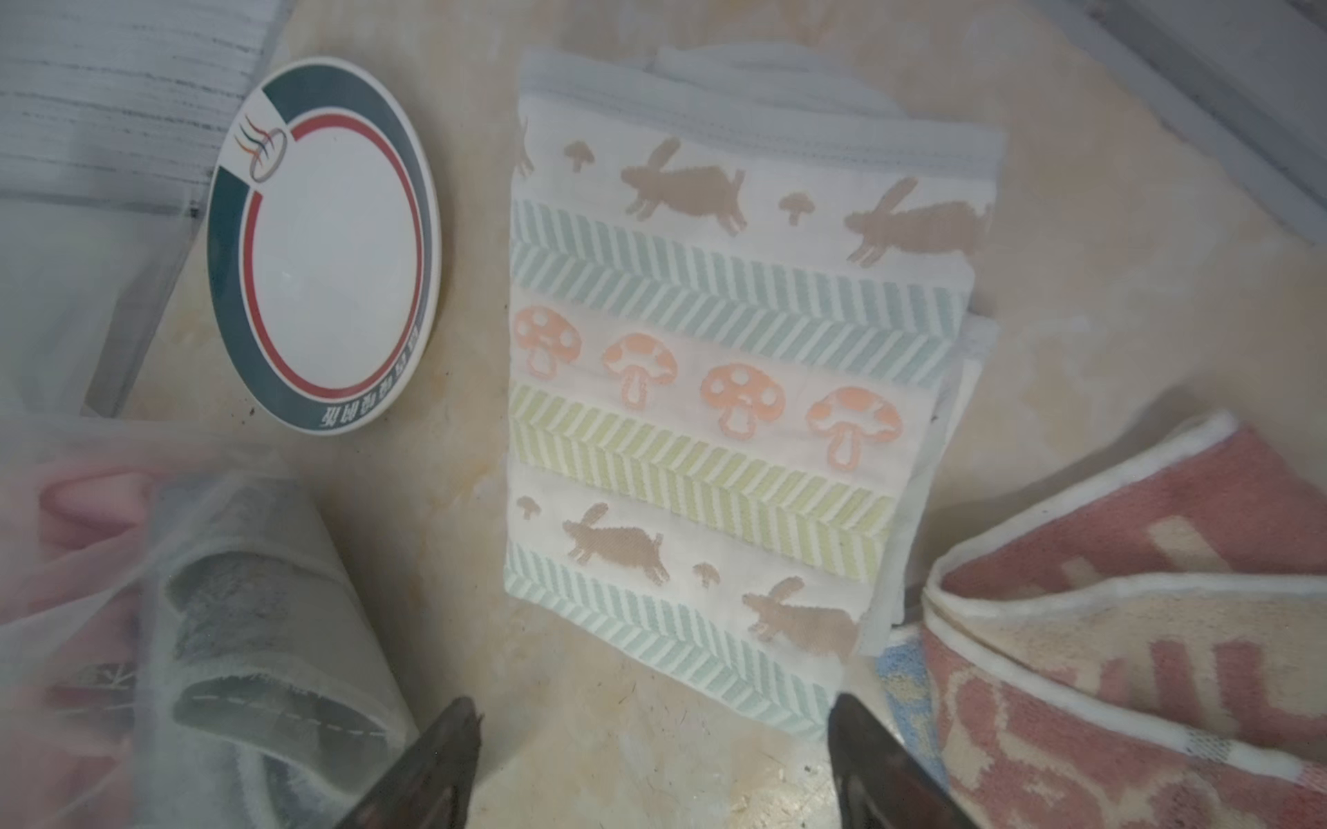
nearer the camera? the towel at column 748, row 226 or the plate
towel

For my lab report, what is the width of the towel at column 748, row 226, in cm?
15.1

